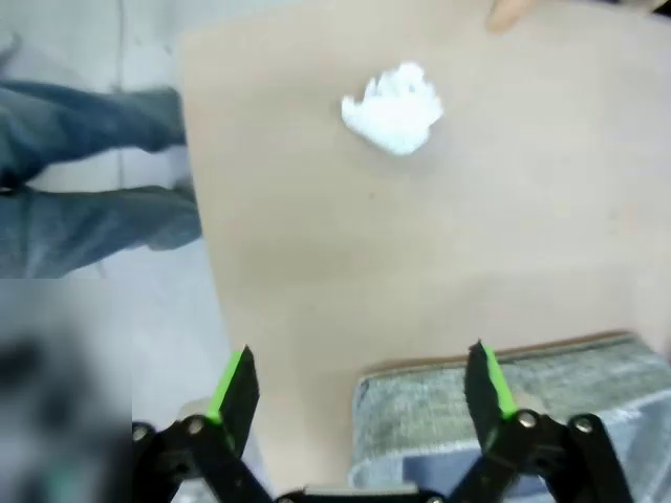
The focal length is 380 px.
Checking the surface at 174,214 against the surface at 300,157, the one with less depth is the surface at 300,157.
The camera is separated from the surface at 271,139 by 10.0 in.
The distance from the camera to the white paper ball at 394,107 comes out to 8.4 in.
